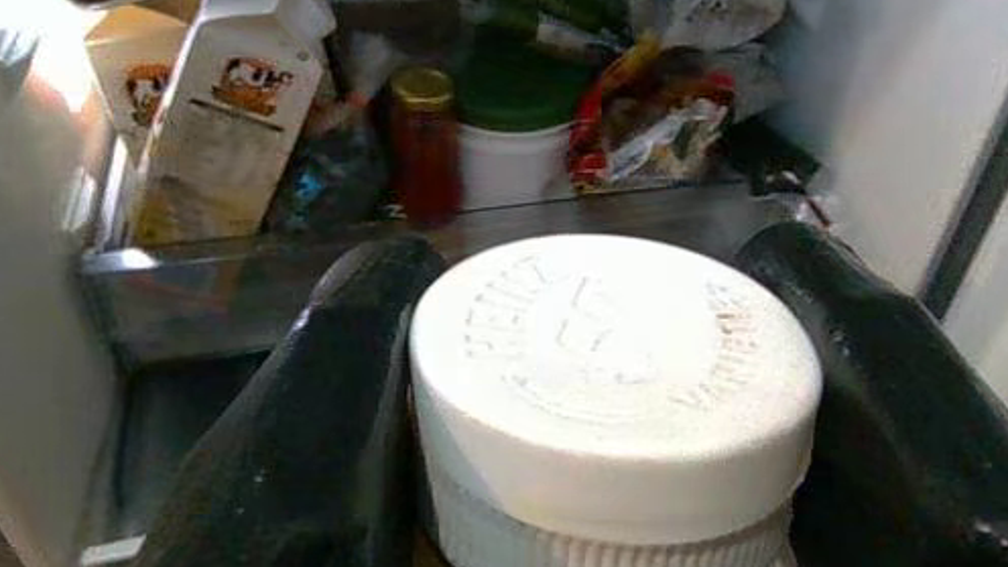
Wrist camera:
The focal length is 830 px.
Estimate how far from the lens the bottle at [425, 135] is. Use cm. 51.1
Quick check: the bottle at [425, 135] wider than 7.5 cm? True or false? false
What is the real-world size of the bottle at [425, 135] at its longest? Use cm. 10.3
